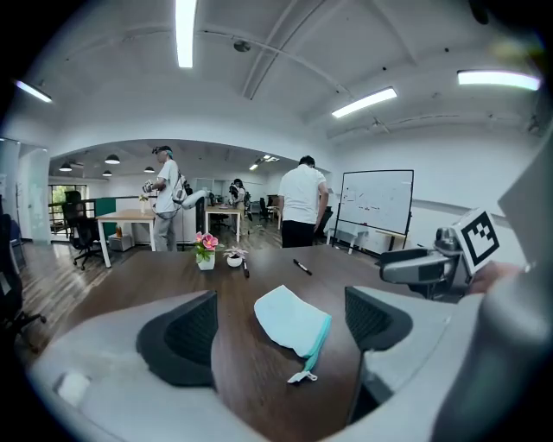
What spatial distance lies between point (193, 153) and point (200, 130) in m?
2.88

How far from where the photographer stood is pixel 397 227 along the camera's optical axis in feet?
4.65

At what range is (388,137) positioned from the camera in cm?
208.2

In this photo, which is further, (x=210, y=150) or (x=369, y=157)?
(x=210, y=150)

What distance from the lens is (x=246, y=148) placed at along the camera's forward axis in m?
2.44

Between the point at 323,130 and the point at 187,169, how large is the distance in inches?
190.57

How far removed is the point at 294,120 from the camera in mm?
2712

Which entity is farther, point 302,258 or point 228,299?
point 302,258

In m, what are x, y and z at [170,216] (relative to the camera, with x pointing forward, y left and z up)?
(1.389, 1.421, 0.120)

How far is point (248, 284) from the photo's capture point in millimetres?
416

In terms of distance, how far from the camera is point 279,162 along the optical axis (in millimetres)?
5165

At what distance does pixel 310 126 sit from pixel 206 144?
2615 mm

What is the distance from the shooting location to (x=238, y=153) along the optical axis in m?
4.75

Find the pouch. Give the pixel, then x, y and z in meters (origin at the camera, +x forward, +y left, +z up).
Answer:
(292, 319), at (0.265, -0.027, -0.220)

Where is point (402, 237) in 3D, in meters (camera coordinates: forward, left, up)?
(1.902, -2.259, -0.229)

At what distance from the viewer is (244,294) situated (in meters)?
0.36

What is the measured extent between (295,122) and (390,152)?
7.616 ft

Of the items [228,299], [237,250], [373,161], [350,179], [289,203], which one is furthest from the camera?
[373,161]
